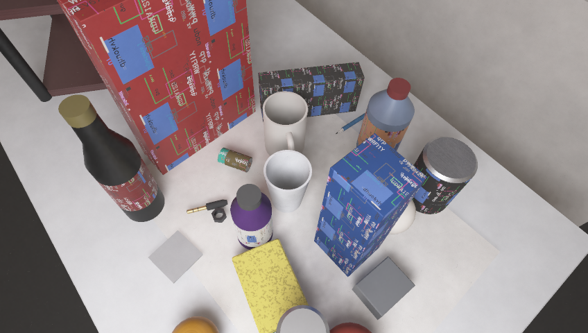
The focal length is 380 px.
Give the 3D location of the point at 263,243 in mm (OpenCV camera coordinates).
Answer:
(-44, 109, 533)

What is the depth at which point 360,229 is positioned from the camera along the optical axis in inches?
15.87

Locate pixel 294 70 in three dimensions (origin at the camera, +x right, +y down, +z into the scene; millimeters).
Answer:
(1, -156, 613)

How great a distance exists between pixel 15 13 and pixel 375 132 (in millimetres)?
550

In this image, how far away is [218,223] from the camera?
56.6 centimetres

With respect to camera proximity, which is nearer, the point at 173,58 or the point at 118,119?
the point at 173,58

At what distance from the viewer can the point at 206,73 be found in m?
0.521

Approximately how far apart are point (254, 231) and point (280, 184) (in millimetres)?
123

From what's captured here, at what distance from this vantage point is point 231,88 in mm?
584

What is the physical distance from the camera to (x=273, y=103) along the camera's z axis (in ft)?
1.934

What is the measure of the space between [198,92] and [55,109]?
31.8cm

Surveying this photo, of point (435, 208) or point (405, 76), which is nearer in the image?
point (435, 208)

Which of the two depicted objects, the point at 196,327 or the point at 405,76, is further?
the point at 405,76

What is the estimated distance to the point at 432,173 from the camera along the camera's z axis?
499mm

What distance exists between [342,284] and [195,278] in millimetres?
204

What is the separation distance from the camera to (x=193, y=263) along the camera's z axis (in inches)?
20.91

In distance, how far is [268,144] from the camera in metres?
0.605
